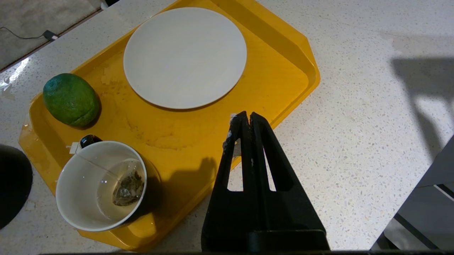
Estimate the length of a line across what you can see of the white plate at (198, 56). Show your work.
True span ≈ 20.3 cm
Edge pixels: (123, 63), (246, 53)
Apparent span = √((246 − 123)² + (63 − 53)²) = 123 px
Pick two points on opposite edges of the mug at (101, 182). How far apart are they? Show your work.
True span ≈ 9.4 cm
Edge pixels: (101, 141), (101, 231)
Apparent span = 231 − 141 = 90 px
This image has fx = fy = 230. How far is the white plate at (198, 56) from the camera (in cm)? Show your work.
Distance = focal length × true span / apparent span = 230 × 20.3 / 123 = 38.0 cm
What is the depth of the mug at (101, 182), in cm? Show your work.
Distance = focal length × true span / apparent span = 230 × 9.4 / 90 = 24.0 cm
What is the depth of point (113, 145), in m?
0.257
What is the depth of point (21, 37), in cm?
145.4
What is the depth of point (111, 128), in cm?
35.8
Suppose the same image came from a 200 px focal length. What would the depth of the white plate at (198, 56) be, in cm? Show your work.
Distance = focal length × true span / apparent span = 200 × 20.3 / 123 = 33.0 cm
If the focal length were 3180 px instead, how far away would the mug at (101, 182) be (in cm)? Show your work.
Distance = focal length × true span / apparent span = 3180 × 9.4 / 90 = 332.1 cm
